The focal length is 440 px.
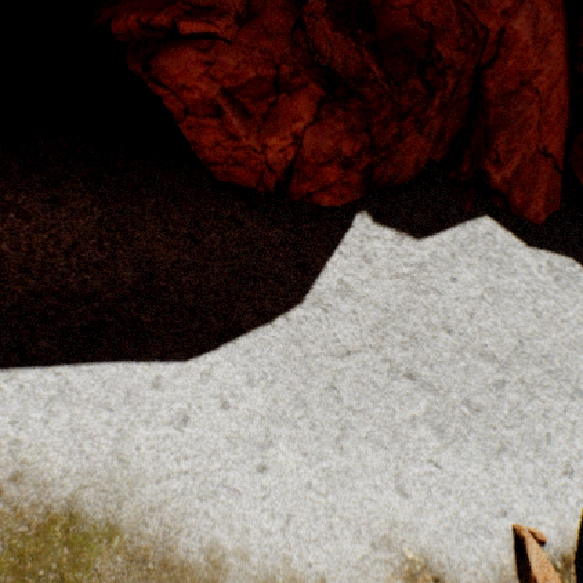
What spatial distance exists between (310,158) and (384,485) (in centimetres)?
645

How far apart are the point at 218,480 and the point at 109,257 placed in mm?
4405

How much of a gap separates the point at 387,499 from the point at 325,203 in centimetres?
591

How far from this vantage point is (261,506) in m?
7.03

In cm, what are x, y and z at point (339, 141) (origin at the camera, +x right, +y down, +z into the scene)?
(98, -316, 924)

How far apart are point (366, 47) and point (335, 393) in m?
7.10

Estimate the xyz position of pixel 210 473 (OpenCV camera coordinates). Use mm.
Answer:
(-1287, 2852, 7010)

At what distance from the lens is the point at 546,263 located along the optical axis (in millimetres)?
11969

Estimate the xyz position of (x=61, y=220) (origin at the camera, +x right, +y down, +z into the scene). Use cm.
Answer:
(-429, -133, 804)

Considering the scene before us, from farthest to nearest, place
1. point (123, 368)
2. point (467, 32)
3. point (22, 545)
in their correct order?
point (467, 32) > point (123, 368) > point (22, 545)

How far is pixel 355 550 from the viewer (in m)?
7.22

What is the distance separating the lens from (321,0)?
882cm

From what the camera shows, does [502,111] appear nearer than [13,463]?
No

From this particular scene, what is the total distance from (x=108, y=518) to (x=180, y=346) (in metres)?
2.86

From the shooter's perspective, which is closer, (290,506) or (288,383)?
(290,506)

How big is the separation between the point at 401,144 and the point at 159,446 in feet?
25.5

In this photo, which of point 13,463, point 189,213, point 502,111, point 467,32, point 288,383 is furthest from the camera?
point 502,111

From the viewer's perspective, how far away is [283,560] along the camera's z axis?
6754 mm

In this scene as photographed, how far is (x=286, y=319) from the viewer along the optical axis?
28.6ft

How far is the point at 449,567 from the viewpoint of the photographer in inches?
305

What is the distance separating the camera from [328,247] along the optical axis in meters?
9.45

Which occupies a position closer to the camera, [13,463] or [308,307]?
[13,463]

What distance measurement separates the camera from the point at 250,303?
340 inches
